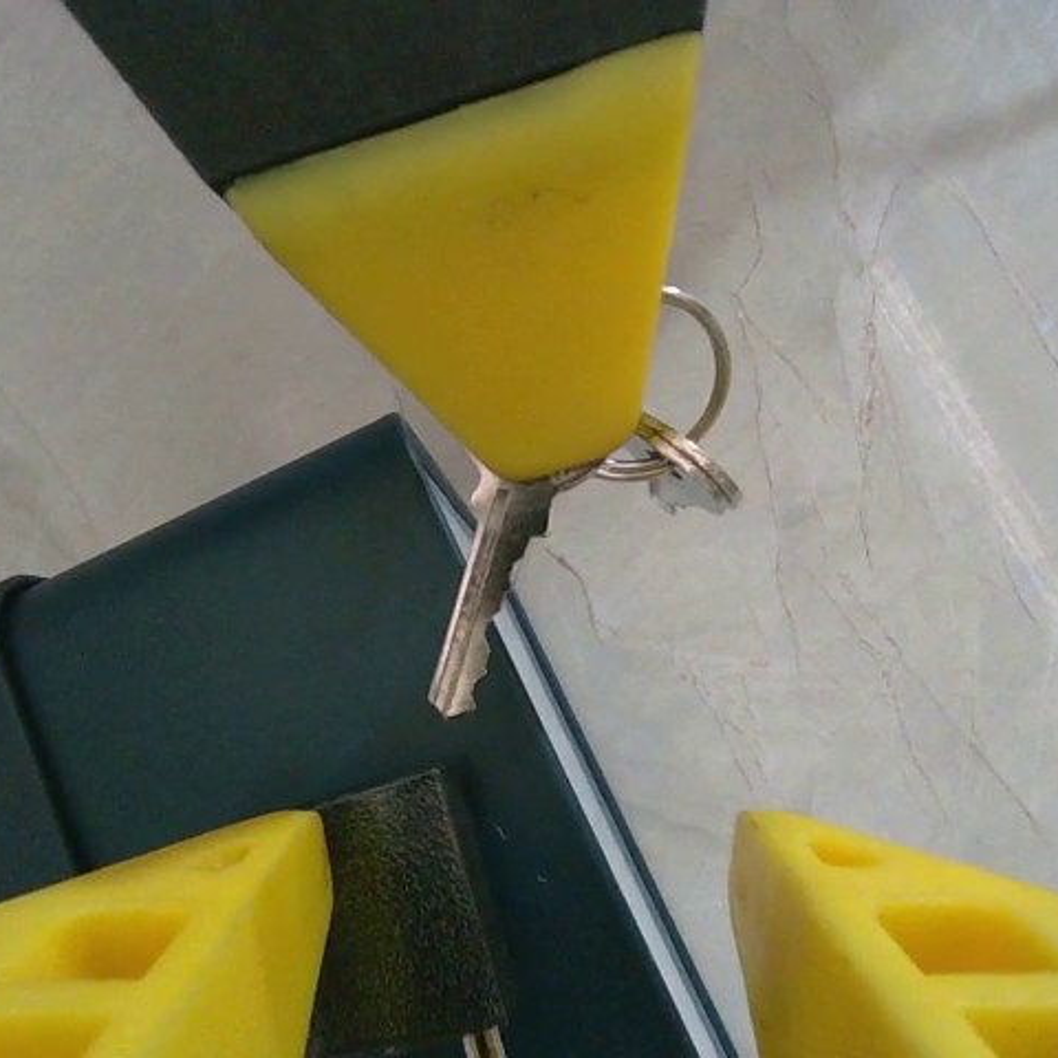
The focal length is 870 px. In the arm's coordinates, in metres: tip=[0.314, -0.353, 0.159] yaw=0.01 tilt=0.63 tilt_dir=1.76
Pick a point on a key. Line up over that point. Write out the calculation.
Key: pixel (519, 508)
Spot straight below the gripper: (544, 836)
Gap right in the picture ≈ 0.001 m
Gap up in the picture ≈ 0.036 m
Picture right, in the arm's axes = (cos(yaw), sin(yaw)) = (cos(0.01), sin(0.01)) = (1.000, 0.010)
Picture up, in the arm's axes = (-sin(yaw), cos(yaw)) = (-0.010, 1.000)
Move = gap right × picture right + gap up × picture up = 0.001 × (1.000, 0.010) + 0.036 × (-0.010, 1.000) = (0.001, 0.036) m
New position = tip + move = (0.314, -0.353) + (0.001, 0.036) = (0.315, -0.317) m
Distance to move = √(0.001² + 0.036²) = 0.036 m
Lined up already (within 0.02 m)? 0.036 ≥ 0.02, so no
